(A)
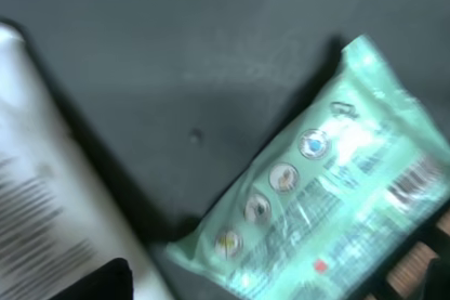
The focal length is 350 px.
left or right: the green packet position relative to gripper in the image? Right
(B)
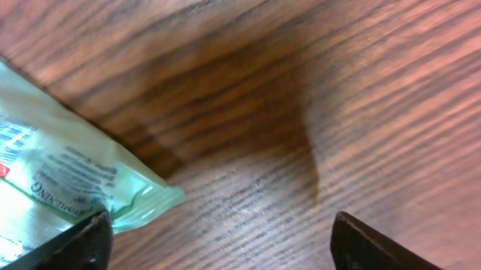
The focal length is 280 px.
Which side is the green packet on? Left
